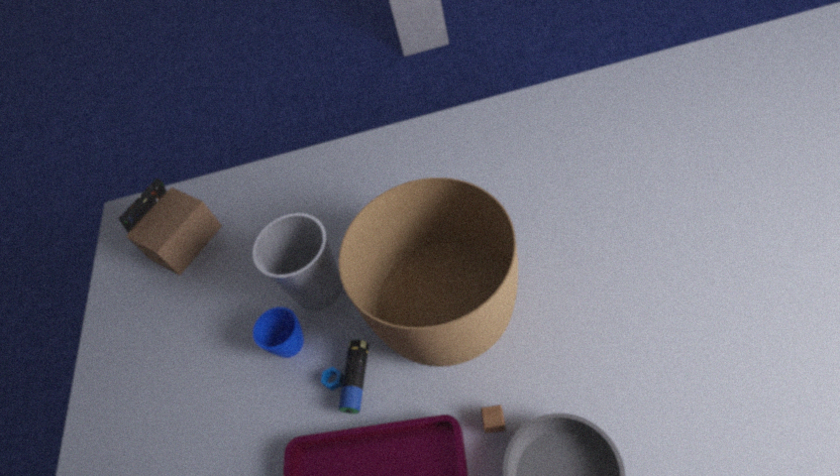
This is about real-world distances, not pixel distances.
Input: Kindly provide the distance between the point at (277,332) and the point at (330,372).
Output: Around 8.1cm.
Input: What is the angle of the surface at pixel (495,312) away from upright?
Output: Around 2°.
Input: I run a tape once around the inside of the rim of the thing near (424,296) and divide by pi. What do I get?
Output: Around 16.3cm.
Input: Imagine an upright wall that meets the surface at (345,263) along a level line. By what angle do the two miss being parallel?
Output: Around 2°.
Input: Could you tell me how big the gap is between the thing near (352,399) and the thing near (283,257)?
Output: Around 5.8cm.
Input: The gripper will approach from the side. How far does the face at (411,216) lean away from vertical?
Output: Around 4°.
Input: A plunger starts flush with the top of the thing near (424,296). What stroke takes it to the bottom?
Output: Around 10.2cm.
